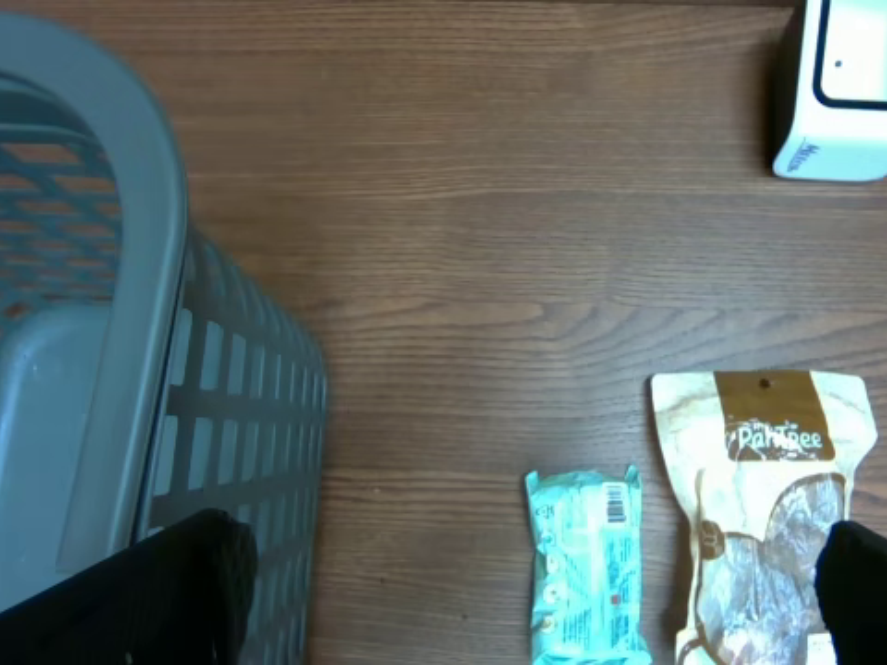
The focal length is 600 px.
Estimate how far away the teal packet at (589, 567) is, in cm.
38.9
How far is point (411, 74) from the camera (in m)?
0.48
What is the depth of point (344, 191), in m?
0.46
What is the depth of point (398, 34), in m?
0.48
